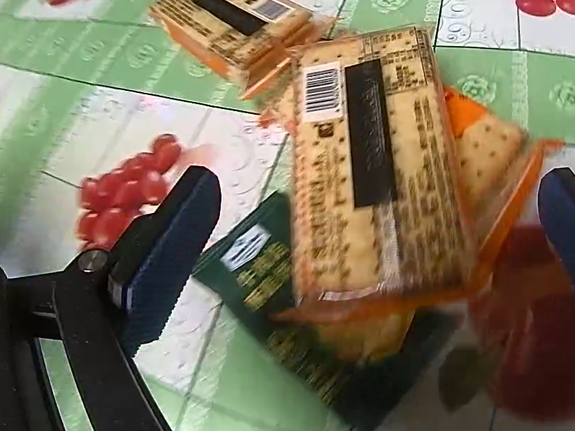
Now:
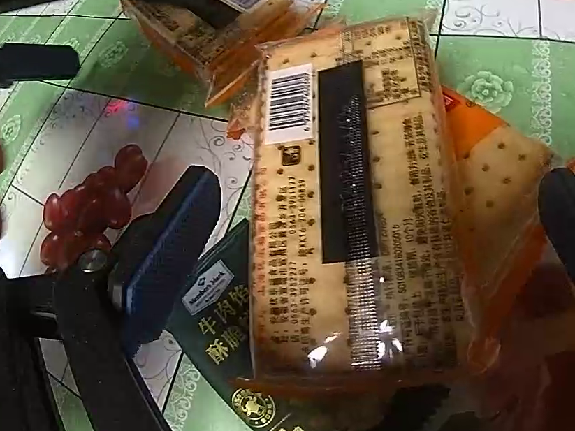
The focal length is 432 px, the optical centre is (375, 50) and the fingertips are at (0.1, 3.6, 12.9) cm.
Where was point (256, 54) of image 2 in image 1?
[284, 56]
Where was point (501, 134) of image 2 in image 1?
[487, 119]
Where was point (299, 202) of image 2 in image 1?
[333, 165]
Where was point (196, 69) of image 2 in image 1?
[230, 68]
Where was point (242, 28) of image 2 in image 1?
[270, 35]
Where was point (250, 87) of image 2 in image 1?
[280, 83]
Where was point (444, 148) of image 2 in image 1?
[444, 126]
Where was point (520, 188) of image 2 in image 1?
[503, 160]
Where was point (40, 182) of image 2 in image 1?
[75, 168]
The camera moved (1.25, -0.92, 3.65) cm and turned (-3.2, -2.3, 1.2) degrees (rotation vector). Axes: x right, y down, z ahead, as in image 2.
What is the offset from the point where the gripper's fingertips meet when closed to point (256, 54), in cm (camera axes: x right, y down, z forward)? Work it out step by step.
In image 1: (284, 56)
Lens distortion: small
With the camera's turn undone = (284, 56) rotated by (3.2, 2.3, -1.2) degrees = (302, 34)
Shift in x = 302 - 256 = 46 px
Pixels from centre = 302 - 375 = -73 px
Depth = (focal length * move right - pixels from centre * move ahead) / shift = (432 * 1.25 - (-73) * 3.65) / 46 = (540 - (-266.45)) / 46 = 806.45 / 46 = 17.5 cm
Right of the camera ~ -5.0 cm
Down from the camera ~ 0.1 cm
Offset = (right, down, depth) - fingertips = (-5.0, 0.1, 17.5) - (0.1, 3.6, 12.9) = (-5.1, -3.5, 4.6) cm
Between the fingers? no
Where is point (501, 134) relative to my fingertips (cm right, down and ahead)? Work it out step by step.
In image 1: (487, 119)
Lens distortion: small
With the camera's turn undone = (487, 119) rotated by (3.2, 2.3, -1.2) degrees = (506, 93)
Shift in y = 93 - 134 = -41 px
Pixels from centre = 93 - 50 = 43 px
Depth = (focal length * move down - pixels from centre * move ahead) / shift = (432 * (-0.92) - 43 * 3.65) / (-41) = (-397.44 - 156.95) / (-41) = -554.39 / (-41) = 13.5 cm
Right of the camera ~ 4.1 cm
Down from the camera ~ 2.7 cm
Offset = (right, down, depth) - fingertips = (4.1, 2.7, 13.5) - (0.1, 3.6, 12.9) = (4.0, -0.9, 0.6) cm
Between the fingers? maybe
